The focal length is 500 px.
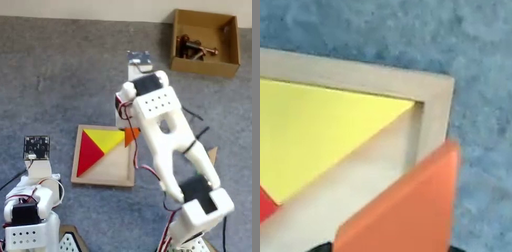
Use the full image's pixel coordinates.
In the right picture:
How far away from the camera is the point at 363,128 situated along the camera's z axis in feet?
0.626

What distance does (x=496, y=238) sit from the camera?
0.675ft

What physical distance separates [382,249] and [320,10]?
0.357 ft

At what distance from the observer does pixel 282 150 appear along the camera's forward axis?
0.195 m

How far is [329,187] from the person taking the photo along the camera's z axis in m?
0.206

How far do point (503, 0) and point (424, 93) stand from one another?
44 millimetres

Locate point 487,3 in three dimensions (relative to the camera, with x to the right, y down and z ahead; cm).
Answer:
(3.7, -4.4, 18.5)

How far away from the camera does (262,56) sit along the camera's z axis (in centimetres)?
19.0

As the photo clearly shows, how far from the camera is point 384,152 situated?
0.200 metres

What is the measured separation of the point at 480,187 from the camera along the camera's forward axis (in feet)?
0.659

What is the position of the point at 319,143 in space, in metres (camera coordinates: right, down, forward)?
(-0.026, 0.007, 0.193)

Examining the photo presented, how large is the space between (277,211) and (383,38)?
0.277 feet

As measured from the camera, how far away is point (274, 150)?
19.5 cm

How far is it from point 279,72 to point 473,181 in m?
0.087

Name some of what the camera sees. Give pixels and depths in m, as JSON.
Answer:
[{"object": "yellow triangle", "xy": [287, 124], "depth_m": 0.193}, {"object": "tray", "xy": [291, 68], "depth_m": 0.190}]
